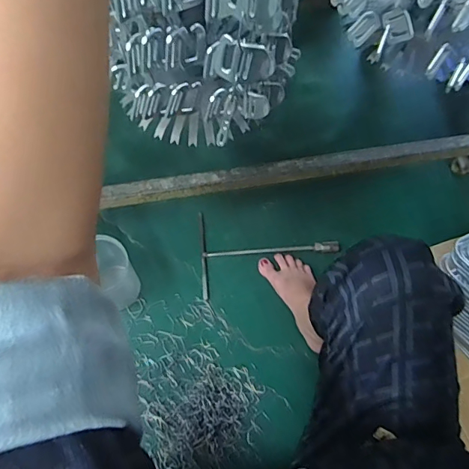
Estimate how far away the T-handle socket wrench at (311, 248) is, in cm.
89.7
